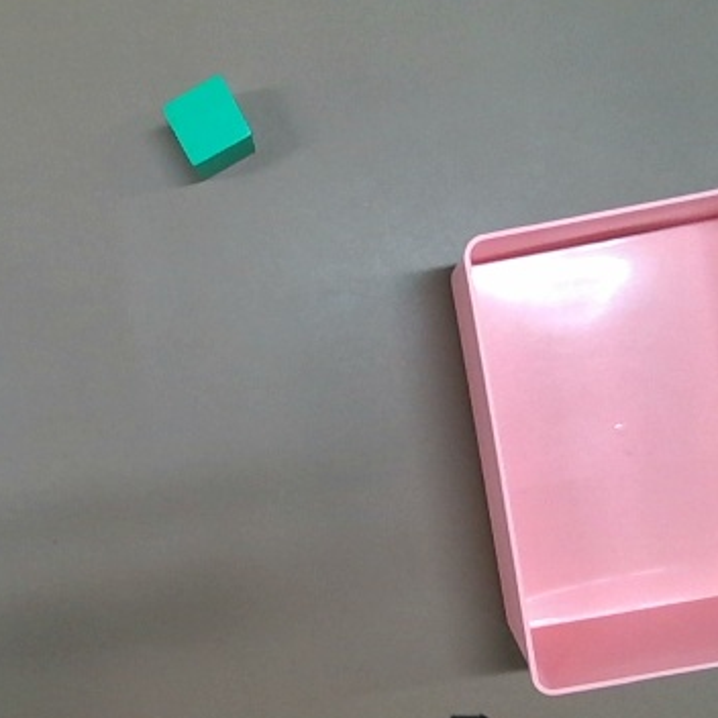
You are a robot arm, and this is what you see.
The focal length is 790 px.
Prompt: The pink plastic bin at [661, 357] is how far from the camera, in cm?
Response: about 61.7 cm

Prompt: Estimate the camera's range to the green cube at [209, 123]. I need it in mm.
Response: about 560 mm

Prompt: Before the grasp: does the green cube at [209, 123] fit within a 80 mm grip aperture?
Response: yes

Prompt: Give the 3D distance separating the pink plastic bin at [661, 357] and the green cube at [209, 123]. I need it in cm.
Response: about 39.0 cm

